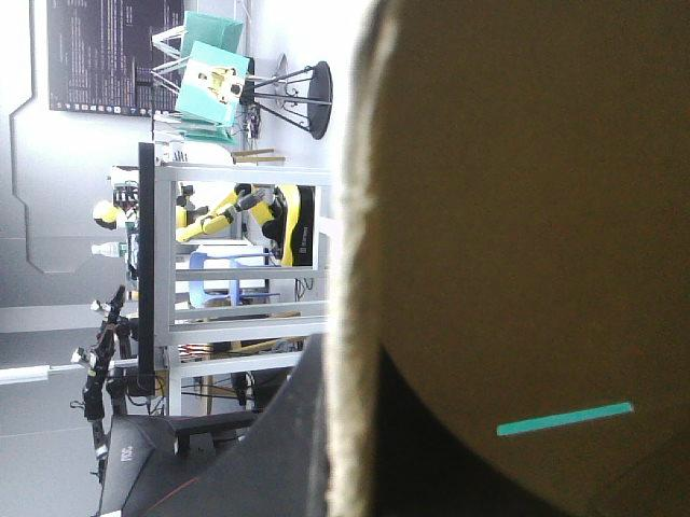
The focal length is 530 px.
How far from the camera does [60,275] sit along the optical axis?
19.912 feet

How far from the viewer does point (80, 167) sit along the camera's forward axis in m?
5.84

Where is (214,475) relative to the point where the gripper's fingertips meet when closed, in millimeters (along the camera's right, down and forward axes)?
(-17, -1, -53)

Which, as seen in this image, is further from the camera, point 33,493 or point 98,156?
point 98,156

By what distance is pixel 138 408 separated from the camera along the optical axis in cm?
241.5

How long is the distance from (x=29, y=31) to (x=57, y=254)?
2346 mm

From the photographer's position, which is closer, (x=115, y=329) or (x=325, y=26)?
(x=115, y=329)

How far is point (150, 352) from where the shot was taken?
2152 mm

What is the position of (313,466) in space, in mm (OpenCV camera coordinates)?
(-4, 30, 69)

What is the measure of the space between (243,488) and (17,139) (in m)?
6.52

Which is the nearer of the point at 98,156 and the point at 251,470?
the point at 251,470

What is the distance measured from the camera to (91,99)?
5750 millimetres

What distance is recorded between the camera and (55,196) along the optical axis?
5.82 metres

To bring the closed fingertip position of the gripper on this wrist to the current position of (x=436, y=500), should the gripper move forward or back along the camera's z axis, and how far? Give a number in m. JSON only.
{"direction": "back", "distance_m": 0.060}

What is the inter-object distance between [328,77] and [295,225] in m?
1.29

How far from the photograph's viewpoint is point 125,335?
2.82 m

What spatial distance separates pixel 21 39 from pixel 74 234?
6.758ft

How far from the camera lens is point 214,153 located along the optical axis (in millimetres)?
4872

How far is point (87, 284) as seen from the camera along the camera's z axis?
243.44 inches

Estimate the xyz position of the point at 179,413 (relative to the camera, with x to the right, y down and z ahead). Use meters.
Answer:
(-0.719, 0.811, 2.396)

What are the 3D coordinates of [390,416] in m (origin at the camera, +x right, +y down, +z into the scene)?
(0.008, 0.028, 0.082)

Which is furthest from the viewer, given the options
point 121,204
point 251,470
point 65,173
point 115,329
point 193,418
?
point 65,173

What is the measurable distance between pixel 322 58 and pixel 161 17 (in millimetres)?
2546

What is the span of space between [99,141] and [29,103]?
0.73 m

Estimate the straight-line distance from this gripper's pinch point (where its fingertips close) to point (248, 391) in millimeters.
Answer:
3151

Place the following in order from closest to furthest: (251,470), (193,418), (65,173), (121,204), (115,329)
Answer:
1. (251,470)
2. (193,418)
3. (115,329)
4. (121,204)
5. (65,173)

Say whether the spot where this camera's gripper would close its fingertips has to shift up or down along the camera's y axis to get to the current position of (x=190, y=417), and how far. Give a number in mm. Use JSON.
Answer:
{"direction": "down", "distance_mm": 632}
